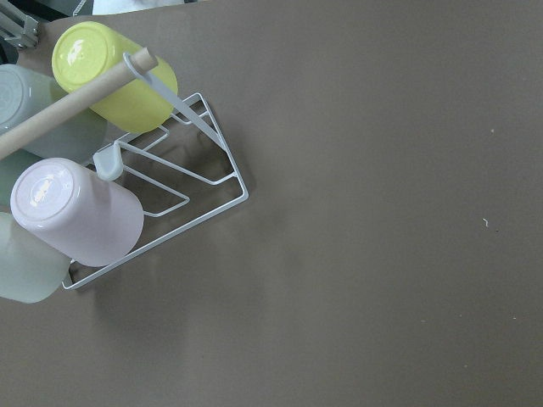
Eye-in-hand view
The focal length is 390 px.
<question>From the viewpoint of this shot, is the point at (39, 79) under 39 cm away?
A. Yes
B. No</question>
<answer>A</answer>
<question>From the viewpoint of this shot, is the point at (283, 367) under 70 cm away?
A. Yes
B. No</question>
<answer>A</answer>
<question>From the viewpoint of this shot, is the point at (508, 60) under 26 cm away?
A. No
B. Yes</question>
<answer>A</answer>
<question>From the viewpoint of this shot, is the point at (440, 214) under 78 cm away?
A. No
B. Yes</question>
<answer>B</answer>
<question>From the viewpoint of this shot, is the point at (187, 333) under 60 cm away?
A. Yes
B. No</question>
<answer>A</answer>
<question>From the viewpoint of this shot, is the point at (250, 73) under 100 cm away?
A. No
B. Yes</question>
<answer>B</answer>
